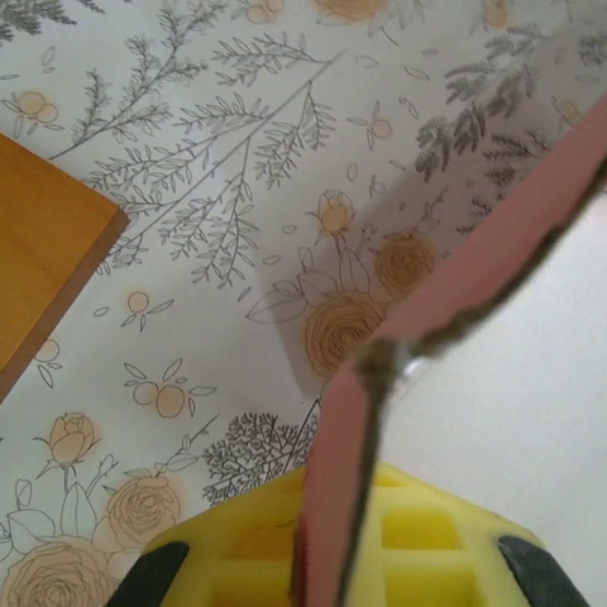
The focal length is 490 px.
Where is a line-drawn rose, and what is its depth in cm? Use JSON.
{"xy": [61, 574], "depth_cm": 18.3}
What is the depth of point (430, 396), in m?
0.209
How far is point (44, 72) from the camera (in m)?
0.205
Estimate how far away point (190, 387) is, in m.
0.200
